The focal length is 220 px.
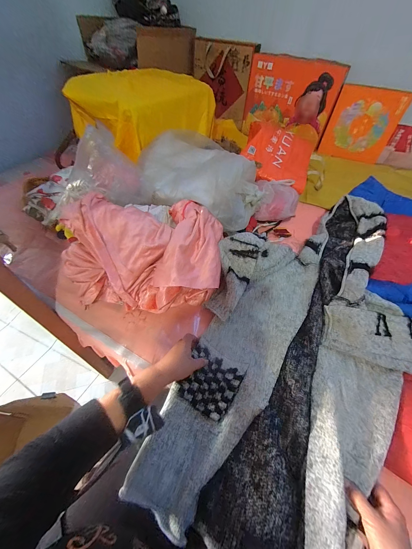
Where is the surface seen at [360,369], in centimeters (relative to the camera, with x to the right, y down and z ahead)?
(33.9, 20.8, 48.0)

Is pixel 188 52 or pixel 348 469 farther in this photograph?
pixel 188 52

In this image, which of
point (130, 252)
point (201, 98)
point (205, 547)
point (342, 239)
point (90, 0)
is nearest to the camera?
point (205, 547)

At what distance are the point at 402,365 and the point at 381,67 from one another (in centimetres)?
163.4

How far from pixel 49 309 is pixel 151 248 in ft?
1.10

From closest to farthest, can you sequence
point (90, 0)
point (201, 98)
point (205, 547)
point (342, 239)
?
point (205, 547), point (342, 239), point (201, 98), point (90, 0)

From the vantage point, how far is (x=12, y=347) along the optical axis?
1089 mm

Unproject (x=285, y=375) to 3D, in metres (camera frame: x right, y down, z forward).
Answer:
(0.172, 0.218, 0.474)

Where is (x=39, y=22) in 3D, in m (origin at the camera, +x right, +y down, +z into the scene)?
(-0.703, -1.064, 0.926)

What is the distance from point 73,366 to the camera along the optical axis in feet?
3.46

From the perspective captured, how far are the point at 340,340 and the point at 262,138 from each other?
78.1 cm

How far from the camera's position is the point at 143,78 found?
722 millimetres

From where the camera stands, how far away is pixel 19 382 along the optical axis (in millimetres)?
1020

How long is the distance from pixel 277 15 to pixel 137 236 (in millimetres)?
1544

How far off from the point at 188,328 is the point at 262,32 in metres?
1.69

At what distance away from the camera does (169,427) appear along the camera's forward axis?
433 millimetres

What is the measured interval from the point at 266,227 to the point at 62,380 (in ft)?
3.76

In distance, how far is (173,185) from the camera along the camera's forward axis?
0.69 meters

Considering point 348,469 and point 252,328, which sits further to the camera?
point 252,328

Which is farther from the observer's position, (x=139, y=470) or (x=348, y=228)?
(x=348, y=228)

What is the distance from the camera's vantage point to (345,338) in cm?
50.5

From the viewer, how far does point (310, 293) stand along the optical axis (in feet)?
1.92

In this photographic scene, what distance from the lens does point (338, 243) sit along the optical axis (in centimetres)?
64.9
